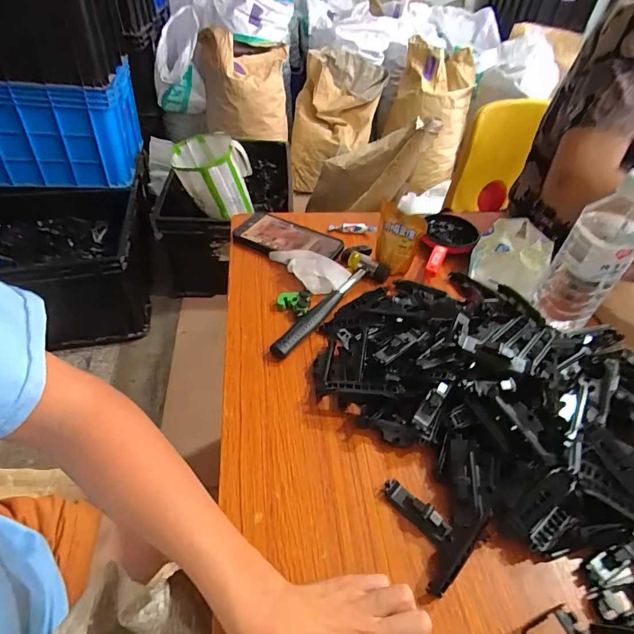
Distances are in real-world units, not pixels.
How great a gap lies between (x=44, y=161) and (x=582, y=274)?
1551 mm

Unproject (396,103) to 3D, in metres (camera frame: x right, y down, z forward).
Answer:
(0.370, -0.993, 1.856)

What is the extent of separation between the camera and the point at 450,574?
0.308m

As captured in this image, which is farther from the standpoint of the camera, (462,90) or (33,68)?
(462,90)

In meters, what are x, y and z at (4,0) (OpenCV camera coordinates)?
(-0.845, -0.855, 1.078)

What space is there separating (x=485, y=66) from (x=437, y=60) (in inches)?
15.07

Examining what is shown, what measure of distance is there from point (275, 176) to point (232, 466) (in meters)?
1.458

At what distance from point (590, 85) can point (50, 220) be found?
1.529 m

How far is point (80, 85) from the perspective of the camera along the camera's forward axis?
118.2 cm

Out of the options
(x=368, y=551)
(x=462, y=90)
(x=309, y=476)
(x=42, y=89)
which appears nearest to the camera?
(x=368, y=551)

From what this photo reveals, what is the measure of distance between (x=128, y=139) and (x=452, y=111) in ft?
4.366

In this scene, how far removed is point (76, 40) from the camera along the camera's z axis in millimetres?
1142

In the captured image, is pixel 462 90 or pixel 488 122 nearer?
pixel 488 122

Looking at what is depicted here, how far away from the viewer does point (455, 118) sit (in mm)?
1731

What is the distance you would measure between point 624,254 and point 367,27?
1900 millimetres

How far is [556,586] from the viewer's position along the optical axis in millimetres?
322

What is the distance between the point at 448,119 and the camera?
1.755 meters

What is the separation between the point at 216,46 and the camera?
1.578m

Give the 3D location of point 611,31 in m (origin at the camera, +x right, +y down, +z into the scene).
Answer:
(0.397, -0.385, 0.538)

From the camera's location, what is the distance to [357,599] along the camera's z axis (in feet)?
0.933

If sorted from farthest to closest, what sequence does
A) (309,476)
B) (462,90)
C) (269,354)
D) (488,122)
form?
(462,90) > (488,122) > (269,354) > (309,476)

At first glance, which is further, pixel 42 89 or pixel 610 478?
pixel 42 89

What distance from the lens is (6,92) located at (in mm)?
1163
